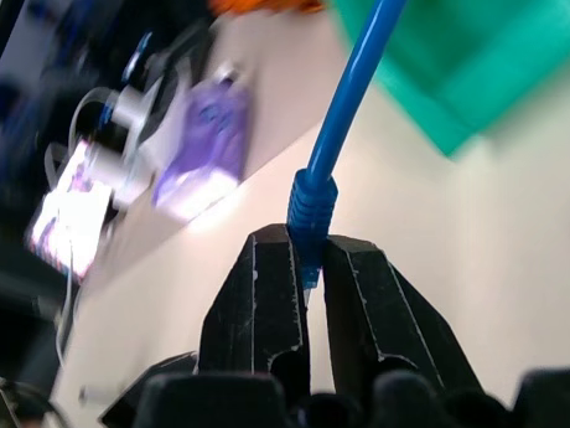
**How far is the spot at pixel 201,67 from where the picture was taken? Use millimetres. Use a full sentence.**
The camera sees the spot at pixel 201,67 at a depth of 640 millimetres.

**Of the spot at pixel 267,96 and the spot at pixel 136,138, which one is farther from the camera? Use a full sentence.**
Of the spot at pixel 136,138 and the spot at pixel 267,96, the camera is farther from the spot at pixel 136,138.

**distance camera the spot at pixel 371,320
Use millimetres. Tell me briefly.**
The depth of the spot at pixel 371,320 is 71 millimetres.

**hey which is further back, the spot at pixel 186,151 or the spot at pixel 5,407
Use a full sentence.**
For the spot at pixel 186,151 versus the spot at pixel 5,407, the deeper object is the spot at pixel 186,151.

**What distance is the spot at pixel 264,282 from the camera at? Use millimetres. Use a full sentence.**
The camera depth at the spot at pixel 264,282 is 76 millimetres.

